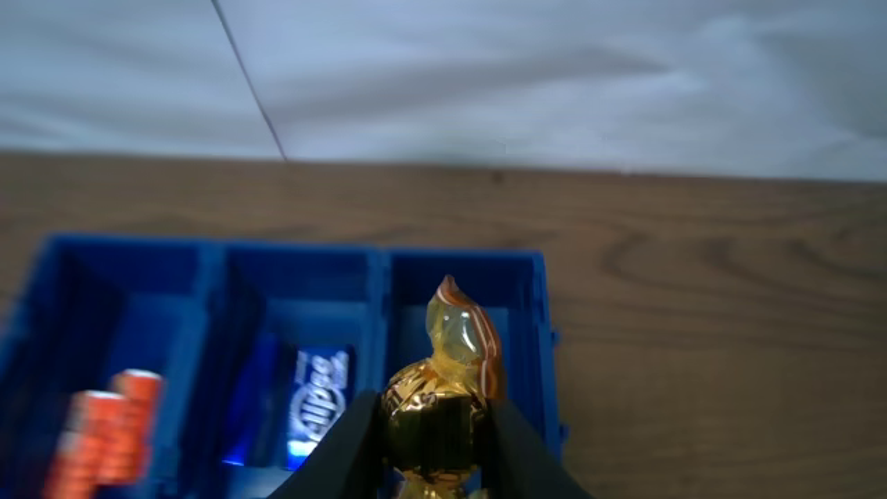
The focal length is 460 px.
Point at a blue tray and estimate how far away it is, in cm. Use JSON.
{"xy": [158, 305], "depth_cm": 32.0}
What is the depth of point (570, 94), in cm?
29.6
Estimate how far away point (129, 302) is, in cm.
31.7
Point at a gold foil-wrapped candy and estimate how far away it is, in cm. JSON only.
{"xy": [435, 395], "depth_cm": 8.4}
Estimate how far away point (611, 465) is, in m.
0.30
